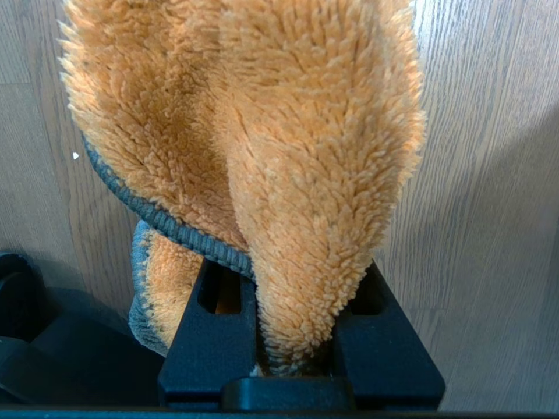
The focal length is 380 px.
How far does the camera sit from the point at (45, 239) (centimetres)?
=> 46.2
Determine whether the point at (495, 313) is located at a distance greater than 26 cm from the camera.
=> yes
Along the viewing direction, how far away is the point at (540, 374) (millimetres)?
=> 602
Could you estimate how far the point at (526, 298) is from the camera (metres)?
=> 0.534
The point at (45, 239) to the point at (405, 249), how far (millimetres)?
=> 462
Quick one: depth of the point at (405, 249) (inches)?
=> 18.9
